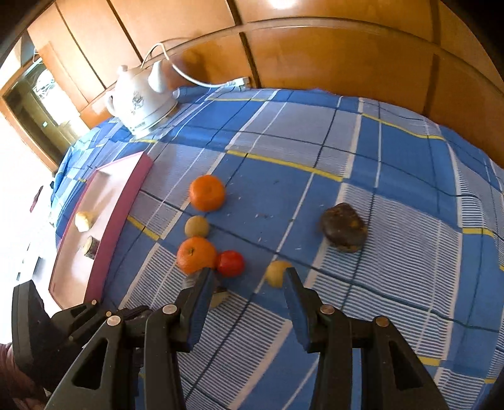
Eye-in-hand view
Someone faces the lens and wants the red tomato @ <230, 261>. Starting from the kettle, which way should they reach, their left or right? left
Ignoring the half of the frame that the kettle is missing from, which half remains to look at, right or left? left
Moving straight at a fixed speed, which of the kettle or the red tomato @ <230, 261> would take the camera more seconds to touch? the kettle
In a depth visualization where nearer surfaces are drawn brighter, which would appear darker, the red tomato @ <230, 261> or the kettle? the kettle
